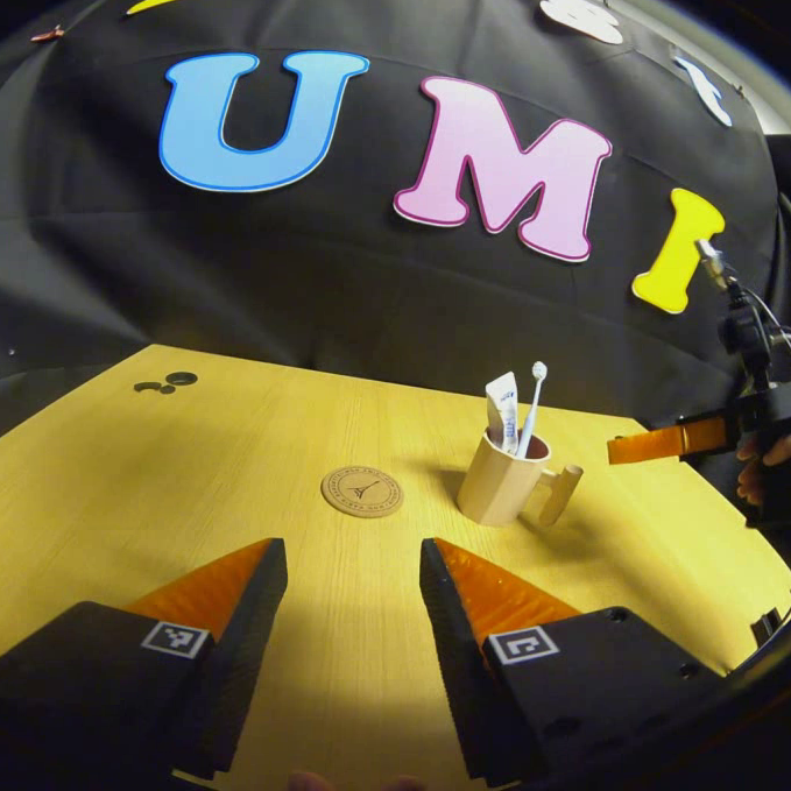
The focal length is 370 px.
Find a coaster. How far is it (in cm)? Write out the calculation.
Location: (362, 492)
Endpoints: (320, 492), (402, 492)
Size in pixels = 402 − 320 = 82 px
Real size ≈ 8.8 cm
Depth = focal length × real size / size in pixels = 370 × 8.8 / 82 = 39.7 cm
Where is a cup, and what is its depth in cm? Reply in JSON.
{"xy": [503, 479], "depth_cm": 32.7}
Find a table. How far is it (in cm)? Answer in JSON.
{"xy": [141, 477], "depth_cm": 32.2}
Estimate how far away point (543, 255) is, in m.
0.555
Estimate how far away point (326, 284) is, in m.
0.590
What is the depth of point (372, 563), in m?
0.284
